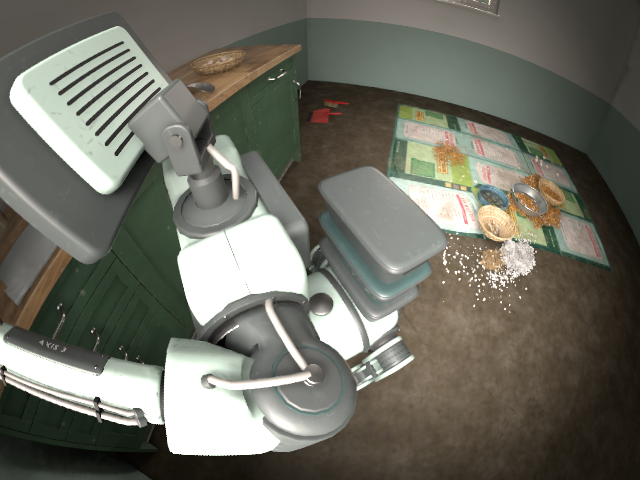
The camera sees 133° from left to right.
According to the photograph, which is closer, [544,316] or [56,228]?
[56,228]

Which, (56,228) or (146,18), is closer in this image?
(56,228)

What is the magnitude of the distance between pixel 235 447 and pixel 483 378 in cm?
134.3

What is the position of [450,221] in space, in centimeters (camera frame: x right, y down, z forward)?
(86.1, -12.2, 168.1)

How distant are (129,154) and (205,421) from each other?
21.0cm

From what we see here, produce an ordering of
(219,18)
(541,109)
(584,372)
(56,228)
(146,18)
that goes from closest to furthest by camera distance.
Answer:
(56,228), (146,18), (584,372), (219,18), (541,109)

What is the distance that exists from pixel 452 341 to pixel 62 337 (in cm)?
151.4

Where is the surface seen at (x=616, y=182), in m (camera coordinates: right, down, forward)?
(3.725, -0.722, 1.958)

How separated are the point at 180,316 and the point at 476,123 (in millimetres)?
3356

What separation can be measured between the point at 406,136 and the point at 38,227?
103.39 inches

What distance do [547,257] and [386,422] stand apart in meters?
1.56

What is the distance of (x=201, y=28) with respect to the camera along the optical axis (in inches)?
49.84

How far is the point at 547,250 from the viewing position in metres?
1.52

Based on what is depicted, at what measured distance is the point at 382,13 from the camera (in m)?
2.40

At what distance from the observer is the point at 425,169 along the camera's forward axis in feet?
6.67

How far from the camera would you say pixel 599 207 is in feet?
6.06

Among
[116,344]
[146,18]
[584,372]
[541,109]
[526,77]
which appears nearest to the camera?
[116,344]

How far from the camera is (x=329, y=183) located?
51.7cm

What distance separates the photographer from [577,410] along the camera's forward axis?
82.5cm

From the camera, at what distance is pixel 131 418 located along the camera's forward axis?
0.14 meters

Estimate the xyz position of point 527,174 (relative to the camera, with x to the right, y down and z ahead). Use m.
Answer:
(1.997, -0.630, 2.081)

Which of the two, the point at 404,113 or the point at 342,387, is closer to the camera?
the point at 342,387

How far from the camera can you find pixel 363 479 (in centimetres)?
81.1
